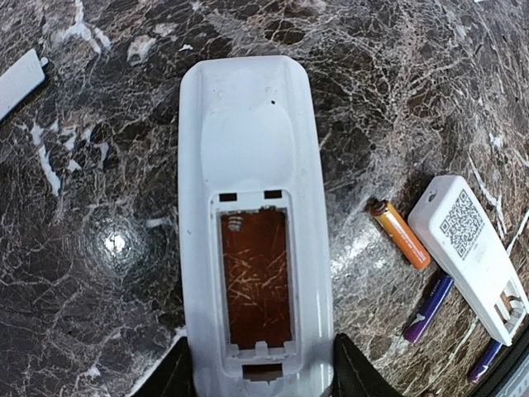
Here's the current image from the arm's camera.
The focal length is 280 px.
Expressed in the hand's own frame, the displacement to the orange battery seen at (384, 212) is 5.6 cm right, 3.2 cm up and 4.7 cm forward.
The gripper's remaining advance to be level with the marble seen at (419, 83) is 8.5 cm.
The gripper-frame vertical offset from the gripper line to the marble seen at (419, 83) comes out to 9.3 cm up.
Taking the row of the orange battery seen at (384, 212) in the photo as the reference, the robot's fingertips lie below it.
